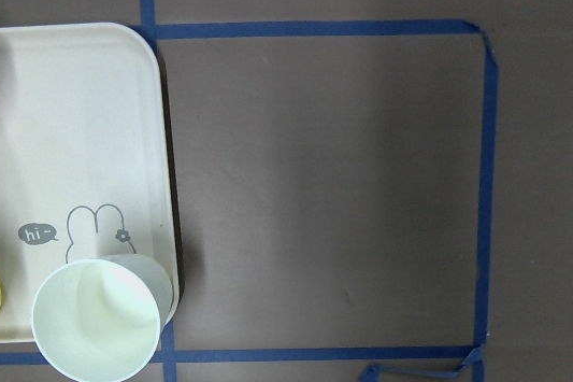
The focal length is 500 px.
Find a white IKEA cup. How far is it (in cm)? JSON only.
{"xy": [100, 309], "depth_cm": 37.1}
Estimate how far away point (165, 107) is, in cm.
35.1
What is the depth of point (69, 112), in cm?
35.1
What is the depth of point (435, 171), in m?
0.359
